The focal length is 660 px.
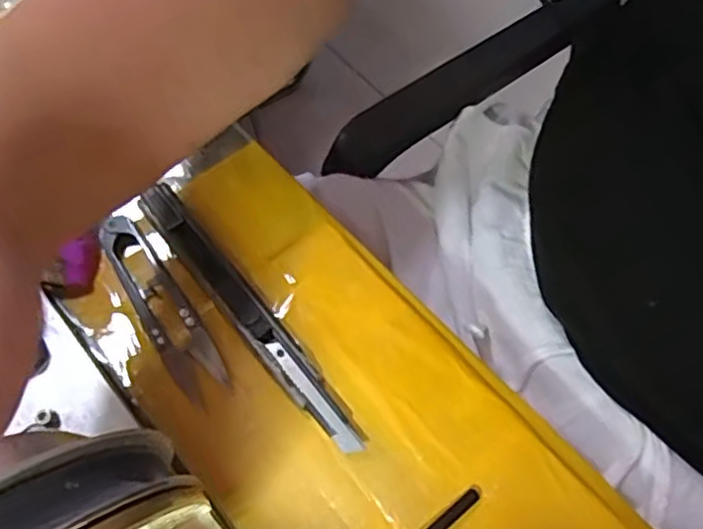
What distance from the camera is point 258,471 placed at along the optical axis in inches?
11.04

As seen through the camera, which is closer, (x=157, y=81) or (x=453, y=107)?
(x=157, y=81)

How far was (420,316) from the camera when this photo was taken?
31.0 centimetres

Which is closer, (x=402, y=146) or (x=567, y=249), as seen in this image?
(x=567, y=249)

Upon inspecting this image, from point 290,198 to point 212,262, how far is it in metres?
0.052

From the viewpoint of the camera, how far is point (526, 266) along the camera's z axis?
1.302ft

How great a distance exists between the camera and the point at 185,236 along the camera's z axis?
315 millimetres

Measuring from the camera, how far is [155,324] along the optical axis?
304mm

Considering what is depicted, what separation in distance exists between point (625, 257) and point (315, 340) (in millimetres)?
248

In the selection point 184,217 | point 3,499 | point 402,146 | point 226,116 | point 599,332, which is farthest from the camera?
point 402,146

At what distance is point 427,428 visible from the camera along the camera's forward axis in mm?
287

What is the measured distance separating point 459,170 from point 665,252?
147 mm

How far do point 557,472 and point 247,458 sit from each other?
0.133 meters

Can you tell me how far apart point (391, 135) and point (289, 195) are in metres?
0.176

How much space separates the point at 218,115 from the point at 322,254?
0.082 m

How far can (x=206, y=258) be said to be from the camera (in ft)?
1.022

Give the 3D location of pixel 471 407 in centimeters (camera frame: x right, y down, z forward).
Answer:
(5.3, 6.3, 29.1)

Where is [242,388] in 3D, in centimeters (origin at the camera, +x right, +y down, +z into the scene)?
(-4.9, 5.5, 29.5)

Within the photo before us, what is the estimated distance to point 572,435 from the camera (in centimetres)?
34.9

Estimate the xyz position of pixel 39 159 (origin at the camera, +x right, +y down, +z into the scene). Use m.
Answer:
(-0.091, -0.030, 0.192)

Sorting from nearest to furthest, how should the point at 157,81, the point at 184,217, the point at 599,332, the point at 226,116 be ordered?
the point at 157,81 < the point at 226,116 < the point at 184,217 < the point at 599,332

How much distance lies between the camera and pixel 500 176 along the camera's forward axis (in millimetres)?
458
